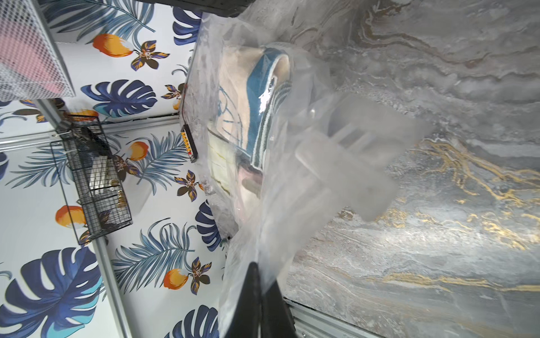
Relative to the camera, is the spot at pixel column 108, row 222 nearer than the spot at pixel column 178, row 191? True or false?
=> True
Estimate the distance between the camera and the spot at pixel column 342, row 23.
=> Approximately 24.5 cm
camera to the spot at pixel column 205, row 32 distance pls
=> Approximately 51.1 cm
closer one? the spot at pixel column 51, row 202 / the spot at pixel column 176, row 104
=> The spot at pixel column 51, row 202
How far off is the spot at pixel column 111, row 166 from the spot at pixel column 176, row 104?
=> Approximately 34.1 cm
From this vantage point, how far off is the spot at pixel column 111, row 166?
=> Approximately 66.2 cm
